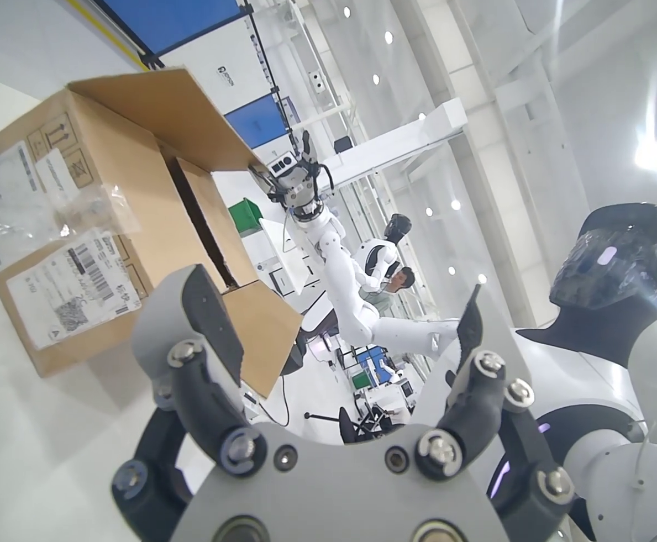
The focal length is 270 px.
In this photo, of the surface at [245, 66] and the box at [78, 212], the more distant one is the surface at [245, 66].
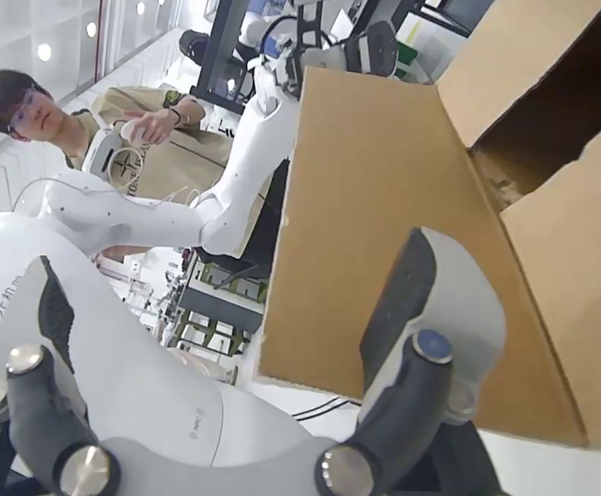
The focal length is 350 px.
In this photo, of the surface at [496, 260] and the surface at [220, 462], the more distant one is the surface at [220, 462].
